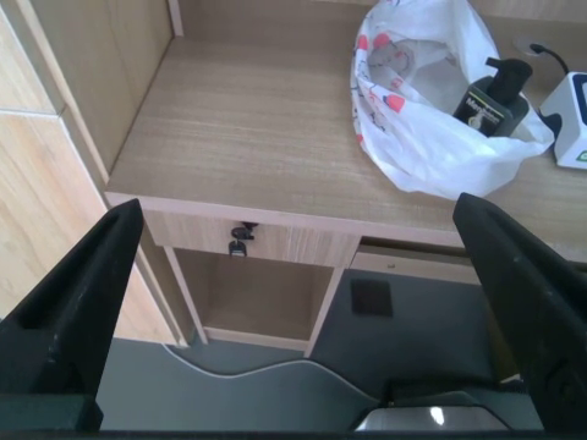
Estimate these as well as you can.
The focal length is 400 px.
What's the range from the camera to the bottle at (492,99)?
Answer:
Around 18.0 inches.
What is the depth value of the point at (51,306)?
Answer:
Around 3.4 inches.
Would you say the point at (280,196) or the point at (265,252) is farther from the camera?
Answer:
The point at (265,252).
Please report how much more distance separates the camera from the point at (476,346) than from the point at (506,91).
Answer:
Around 26.8 inches.
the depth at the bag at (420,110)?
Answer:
Around 18.1 inches.
